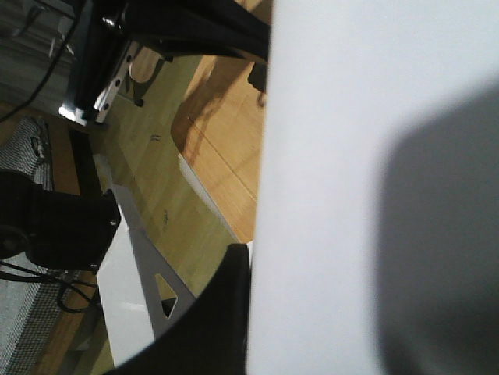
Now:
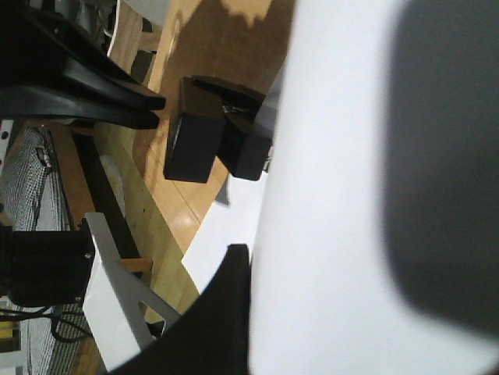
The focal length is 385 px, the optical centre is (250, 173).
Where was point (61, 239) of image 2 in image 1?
[88, 204]
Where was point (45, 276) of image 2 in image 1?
[69, 238]
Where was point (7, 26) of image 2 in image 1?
out of view
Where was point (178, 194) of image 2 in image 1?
[224, 164]
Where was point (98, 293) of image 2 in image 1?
[117, 262]
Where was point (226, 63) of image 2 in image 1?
hidden
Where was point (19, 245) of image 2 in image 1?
[47, 203]
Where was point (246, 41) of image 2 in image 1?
hidden
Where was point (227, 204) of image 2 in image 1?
hidden
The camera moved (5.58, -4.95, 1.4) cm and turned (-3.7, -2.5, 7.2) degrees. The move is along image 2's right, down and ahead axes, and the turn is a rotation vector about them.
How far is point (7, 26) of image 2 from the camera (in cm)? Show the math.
Match in image 1: out of view, so can't triangulate
Depth by eye ≈ 16.3 cm
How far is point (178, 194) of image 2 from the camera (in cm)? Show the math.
Match in image 1: (224, 164)
Lens distortion: small
With the camera's turn undone = (224, 164) rotated by (3.7, 2.5, -7.2) degrees = (238, 141)
Disparity in x = 238 - 178 = 60 px
Pixels from centre = 238 - 250 = -12 px
Depth = (focal length * move right - pixels from centre * move ahead) / disparity = (385 * 5.58 - (-12) * 1.4) / 60 = (2148.3 - (-16.8)) / 60 = 2165.1 / 60 = 36.1 cm
